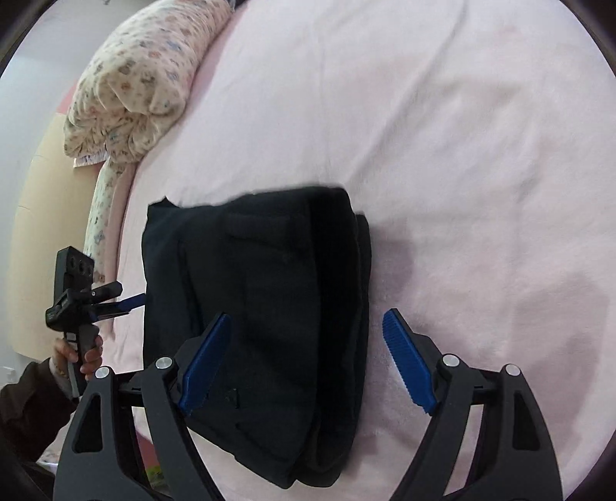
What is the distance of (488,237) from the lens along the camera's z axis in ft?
0.343

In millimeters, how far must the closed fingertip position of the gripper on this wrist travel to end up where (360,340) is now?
34

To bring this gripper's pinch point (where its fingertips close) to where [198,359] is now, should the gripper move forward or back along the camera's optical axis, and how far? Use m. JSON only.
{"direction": "back", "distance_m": 0.052}

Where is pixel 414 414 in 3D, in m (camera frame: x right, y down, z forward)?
(0.065, 0.098, 0.109)

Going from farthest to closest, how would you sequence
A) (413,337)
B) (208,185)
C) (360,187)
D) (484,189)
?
(208,185)
(360,187)
(484,189)
(413,337)

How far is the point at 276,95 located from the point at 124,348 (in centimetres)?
67.2

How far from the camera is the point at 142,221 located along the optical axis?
449 millimetres

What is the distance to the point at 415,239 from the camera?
0.432 feet

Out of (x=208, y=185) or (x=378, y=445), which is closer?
(x=378, y=445)

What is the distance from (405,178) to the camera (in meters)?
0.141

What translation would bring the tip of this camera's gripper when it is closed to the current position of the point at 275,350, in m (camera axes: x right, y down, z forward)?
(-0.021, 0.023, 0.007)

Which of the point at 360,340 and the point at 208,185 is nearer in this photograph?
the point at 360,340

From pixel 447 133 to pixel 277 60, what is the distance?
0.270 meters

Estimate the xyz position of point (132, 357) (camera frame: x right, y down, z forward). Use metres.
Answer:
(-0.428, 0.255, 0.419)

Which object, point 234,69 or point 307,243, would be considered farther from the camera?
point 234,69

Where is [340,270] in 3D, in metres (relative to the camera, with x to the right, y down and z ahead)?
(0.018, 0.009, 0.126)

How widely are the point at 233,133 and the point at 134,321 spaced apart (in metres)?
0.455

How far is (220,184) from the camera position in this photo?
10.52 inches

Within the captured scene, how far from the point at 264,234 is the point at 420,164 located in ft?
0.358

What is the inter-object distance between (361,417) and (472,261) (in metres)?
0.122

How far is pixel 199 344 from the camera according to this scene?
0.281 ft

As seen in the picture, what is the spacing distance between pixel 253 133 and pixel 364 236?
192 millimetres

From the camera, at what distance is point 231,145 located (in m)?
0.272

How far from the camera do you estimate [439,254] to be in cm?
12.1

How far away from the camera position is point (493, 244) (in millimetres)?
102

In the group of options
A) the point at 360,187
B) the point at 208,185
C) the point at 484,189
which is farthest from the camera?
the point at 208,185

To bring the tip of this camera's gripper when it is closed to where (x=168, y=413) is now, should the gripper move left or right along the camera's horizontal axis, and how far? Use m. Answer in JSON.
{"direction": "left", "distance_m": 0.039}
